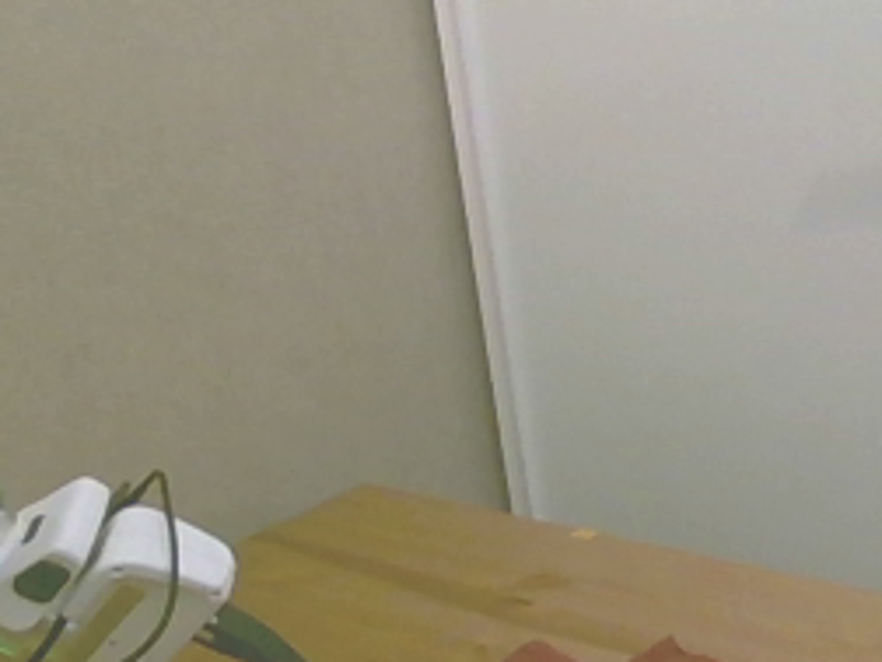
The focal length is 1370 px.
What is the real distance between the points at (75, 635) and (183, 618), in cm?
6.8
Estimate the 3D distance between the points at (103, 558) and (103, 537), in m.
0.018
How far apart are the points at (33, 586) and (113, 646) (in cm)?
7.1
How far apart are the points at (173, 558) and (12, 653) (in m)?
0.105
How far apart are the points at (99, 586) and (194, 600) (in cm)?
5.3
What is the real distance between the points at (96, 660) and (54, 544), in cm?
9.9
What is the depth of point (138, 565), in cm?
76.3
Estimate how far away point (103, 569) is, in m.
0.760
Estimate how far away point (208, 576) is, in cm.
78.0
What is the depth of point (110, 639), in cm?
80.1
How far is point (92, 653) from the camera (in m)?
0.807
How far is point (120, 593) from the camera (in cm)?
78.5
